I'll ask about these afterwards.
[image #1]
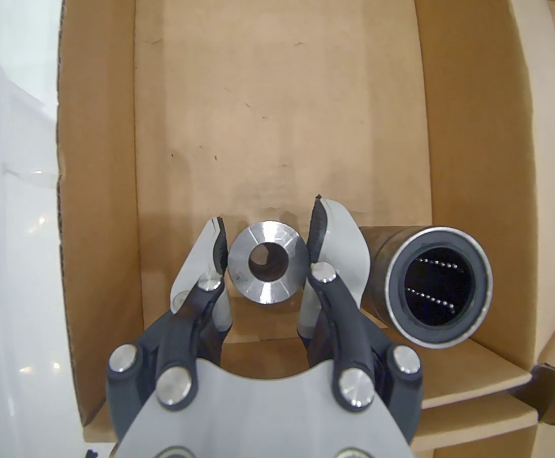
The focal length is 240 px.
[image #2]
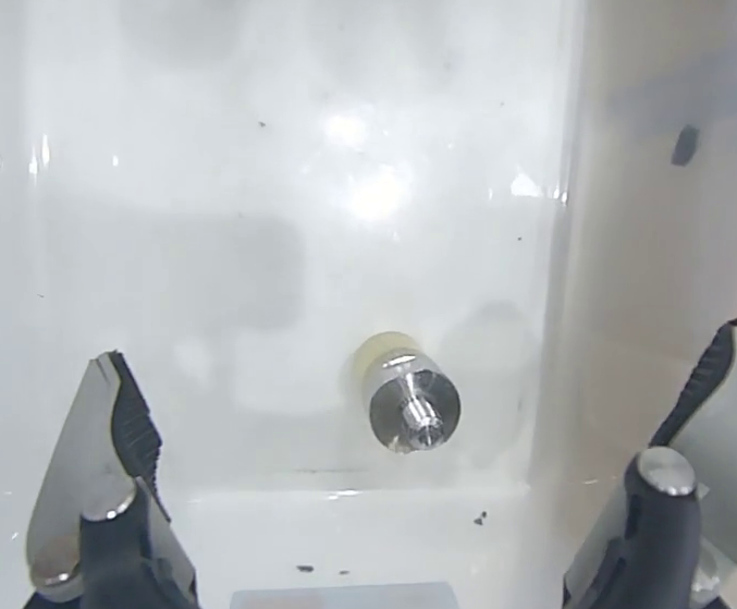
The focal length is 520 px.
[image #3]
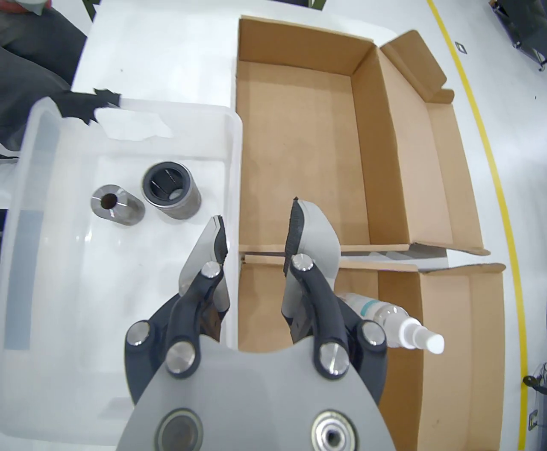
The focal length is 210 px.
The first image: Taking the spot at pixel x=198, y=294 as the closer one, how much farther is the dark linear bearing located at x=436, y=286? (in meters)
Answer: 0.03
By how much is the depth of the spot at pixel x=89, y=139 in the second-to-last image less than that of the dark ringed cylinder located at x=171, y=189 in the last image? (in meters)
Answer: 0.09
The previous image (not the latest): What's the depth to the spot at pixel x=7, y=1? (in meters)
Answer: 0.16
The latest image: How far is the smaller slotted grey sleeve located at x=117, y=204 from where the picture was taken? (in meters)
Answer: 0.21
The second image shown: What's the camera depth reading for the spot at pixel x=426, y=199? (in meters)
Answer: 0.18
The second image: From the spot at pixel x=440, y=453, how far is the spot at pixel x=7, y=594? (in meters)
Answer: 0.16
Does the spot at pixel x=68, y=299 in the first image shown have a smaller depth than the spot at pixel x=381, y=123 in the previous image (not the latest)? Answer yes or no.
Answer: Yes
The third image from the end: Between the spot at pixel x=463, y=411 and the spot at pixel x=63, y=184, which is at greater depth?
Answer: spot at pixel x=463, y=411
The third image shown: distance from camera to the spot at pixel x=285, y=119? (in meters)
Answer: 0.32
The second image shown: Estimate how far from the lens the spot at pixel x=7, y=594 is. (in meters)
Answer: 0.19
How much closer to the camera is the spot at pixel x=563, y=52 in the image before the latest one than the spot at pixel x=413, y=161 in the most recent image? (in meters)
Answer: 0.12
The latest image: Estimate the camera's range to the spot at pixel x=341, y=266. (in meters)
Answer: 0.22
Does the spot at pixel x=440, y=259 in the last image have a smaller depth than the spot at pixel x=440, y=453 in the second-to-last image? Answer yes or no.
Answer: No
